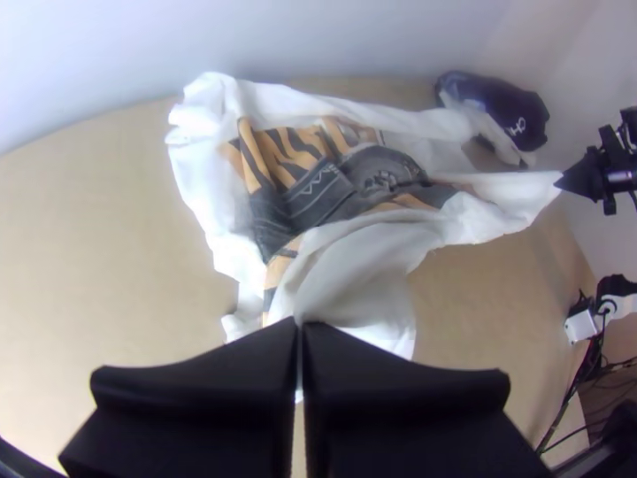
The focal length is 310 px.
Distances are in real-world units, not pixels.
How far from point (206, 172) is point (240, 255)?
4.25 inches

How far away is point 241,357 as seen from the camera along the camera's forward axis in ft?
0.201

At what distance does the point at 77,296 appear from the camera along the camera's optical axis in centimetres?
23.7

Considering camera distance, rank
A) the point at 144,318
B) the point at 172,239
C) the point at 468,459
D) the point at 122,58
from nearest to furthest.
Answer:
1. the point at 468,459
2. the point at 144,318
3. the point at 172,239
4. the point at 122,58

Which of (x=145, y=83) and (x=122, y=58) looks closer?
(x=122, y=58)

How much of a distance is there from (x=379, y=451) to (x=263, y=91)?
1.547 ft

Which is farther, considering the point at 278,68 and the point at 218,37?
the point at 278,68

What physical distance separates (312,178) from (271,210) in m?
0.094

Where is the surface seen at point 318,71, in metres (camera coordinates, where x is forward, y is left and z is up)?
(0.654, -0.004, 0.402)

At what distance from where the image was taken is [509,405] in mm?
315

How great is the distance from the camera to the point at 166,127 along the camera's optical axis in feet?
1.241

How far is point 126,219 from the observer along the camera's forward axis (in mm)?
296

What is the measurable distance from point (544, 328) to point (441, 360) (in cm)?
26.0

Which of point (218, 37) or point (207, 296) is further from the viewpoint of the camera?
point (218, 37)

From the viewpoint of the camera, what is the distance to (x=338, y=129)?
1.515 ft

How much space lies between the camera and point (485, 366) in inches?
13.18

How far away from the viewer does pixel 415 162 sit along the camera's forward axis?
464 millimetres

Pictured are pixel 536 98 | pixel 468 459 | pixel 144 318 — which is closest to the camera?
pixel 468 459

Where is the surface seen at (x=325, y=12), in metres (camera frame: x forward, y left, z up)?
(0.511, -0.023, 0.473)

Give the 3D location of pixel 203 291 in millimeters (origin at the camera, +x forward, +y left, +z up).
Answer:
(285, 114, -52)

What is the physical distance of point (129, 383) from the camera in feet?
0.116

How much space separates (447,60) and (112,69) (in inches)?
37.00

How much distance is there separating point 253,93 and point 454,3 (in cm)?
67.8
